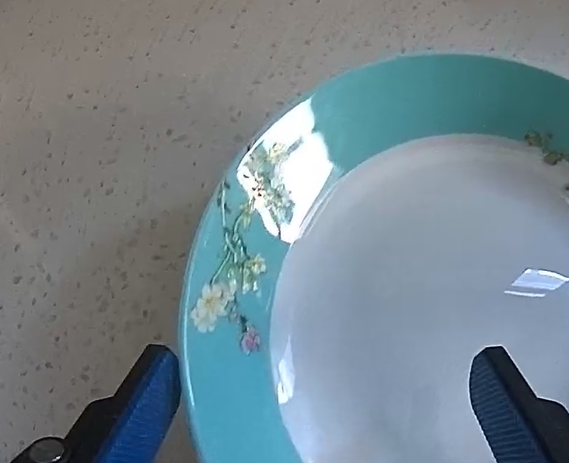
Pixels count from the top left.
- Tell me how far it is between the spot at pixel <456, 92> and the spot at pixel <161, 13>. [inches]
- 6.2 in.
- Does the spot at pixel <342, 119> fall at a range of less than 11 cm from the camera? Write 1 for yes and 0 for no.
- 0
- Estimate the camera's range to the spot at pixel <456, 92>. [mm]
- 159 mm.
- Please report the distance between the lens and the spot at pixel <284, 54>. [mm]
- 213 mm.
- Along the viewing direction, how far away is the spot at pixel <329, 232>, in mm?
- 159 mm.
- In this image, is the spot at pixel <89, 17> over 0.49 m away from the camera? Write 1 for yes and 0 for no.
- 0
